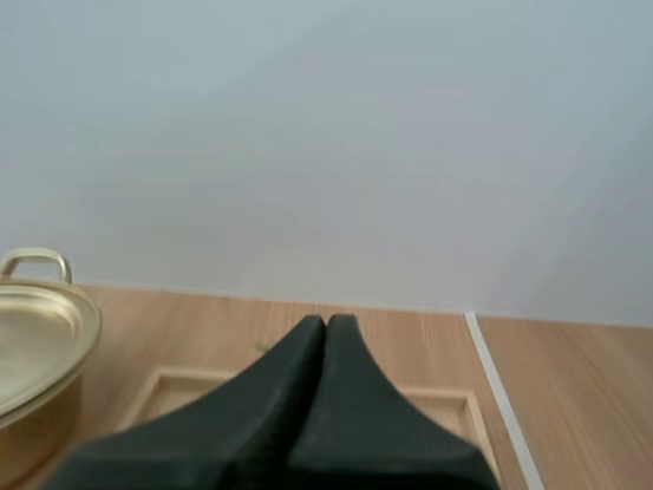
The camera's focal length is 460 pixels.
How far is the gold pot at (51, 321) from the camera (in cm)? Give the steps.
Actual span ≈ 15.8 cm
Edge pixels: (50, 250), (50, 455)
Span in the image = 455 − 250 = 205 px
Depth = focal length × actual span ÷ span in the image = 460 × 15.8 ÷ 205 = 35.5 cm
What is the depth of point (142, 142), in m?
0.435
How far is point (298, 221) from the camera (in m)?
0.475
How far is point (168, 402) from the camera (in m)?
0.348
